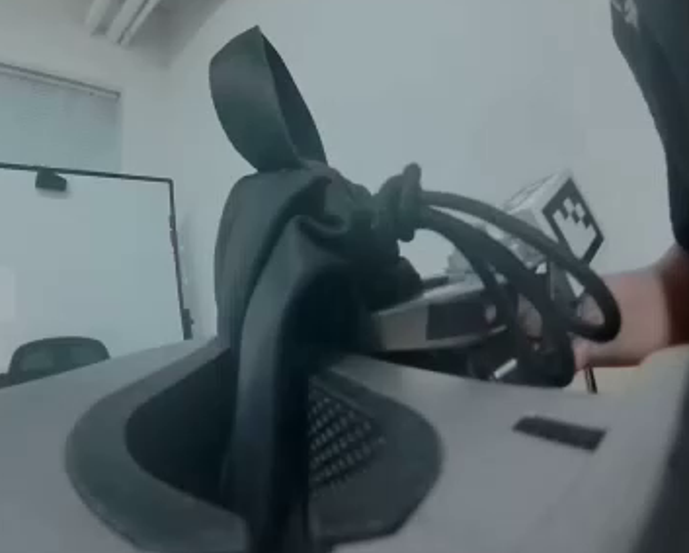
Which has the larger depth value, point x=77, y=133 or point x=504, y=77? point x=77, y=133
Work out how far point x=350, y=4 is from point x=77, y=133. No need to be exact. 56 inches
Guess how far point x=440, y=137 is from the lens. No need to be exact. 32 inches
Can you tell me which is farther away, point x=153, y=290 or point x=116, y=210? point x=153, y=290
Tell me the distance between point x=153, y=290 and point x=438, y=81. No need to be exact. 49 inches
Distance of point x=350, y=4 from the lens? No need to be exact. 31 inches
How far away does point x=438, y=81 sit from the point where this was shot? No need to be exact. 30 inches
